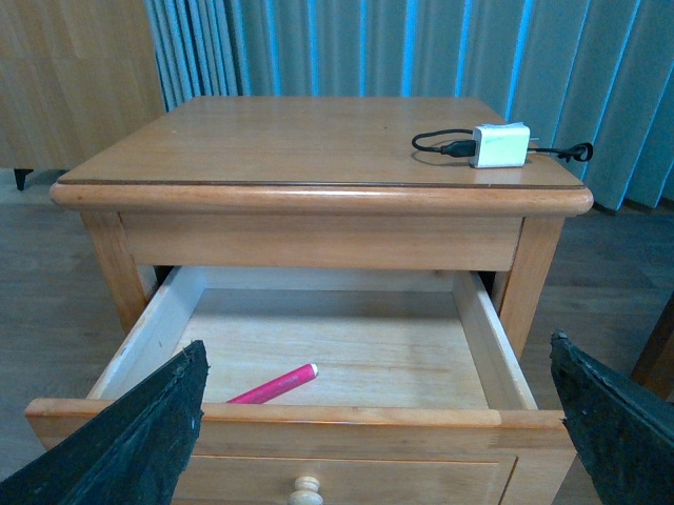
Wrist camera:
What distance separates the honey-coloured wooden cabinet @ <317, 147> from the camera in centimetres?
About 46.3 centimeters

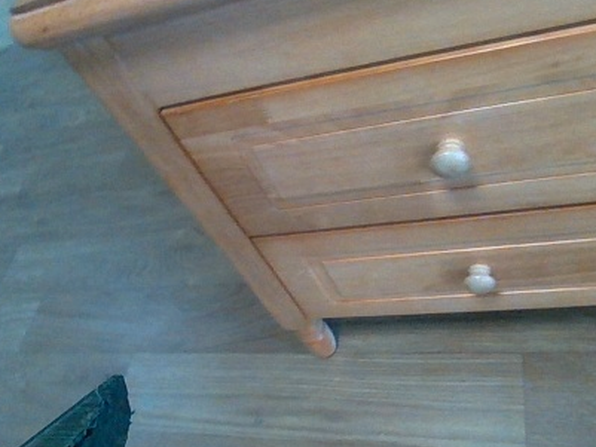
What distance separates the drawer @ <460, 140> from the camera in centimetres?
About 39.2 centimeters

